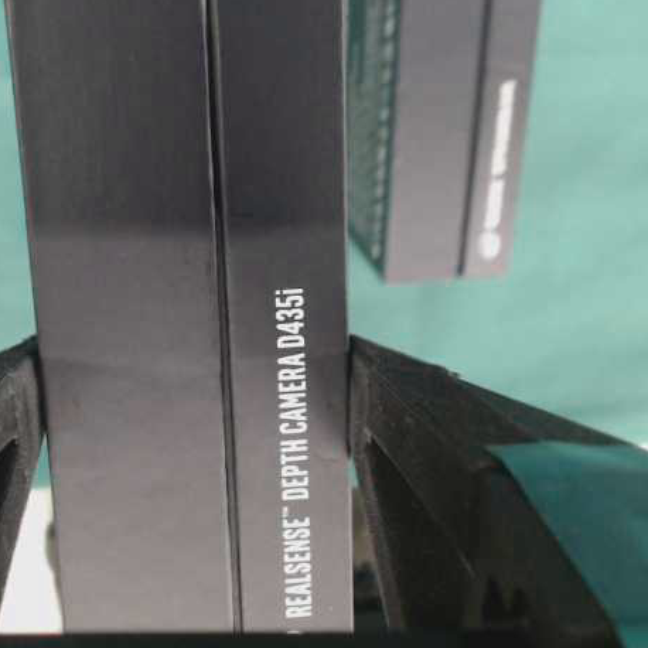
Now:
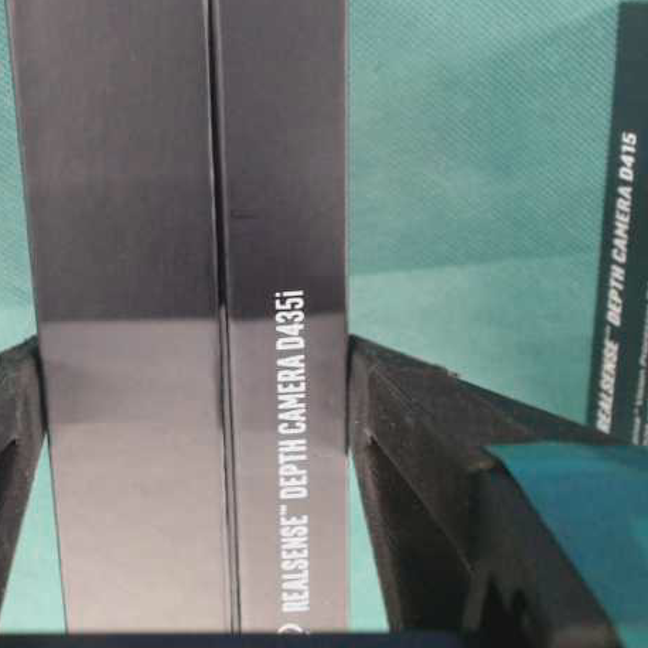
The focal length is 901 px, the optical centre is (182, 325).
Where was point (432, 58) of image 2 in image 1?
out of view
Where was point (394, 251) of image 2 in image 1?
hidden
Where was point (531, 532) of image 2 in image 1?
on the gripper
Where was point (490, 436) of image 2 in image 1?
on the gripper
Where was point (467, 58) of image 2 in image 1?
out of view
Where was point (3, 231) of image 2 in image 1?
out of view
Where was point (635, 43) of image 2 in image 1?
out of view
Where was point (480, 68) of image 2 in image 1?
out of view
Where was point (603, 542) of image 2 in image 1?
on the gripper
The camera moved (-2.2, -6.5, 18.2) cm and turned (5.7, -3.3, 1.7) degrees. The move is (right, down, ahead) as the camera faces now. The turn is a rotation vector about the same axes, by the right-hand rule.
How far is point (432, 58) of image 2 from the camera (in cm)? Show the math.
Match in image 1: out of view, so can't triangulate
Estimated depth ≈ 23.0 cm
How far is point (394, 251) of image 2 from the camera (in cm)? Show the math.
Match in image 1: hidden, so can't triangulate
Estimated depth ≈ 24.7 cm
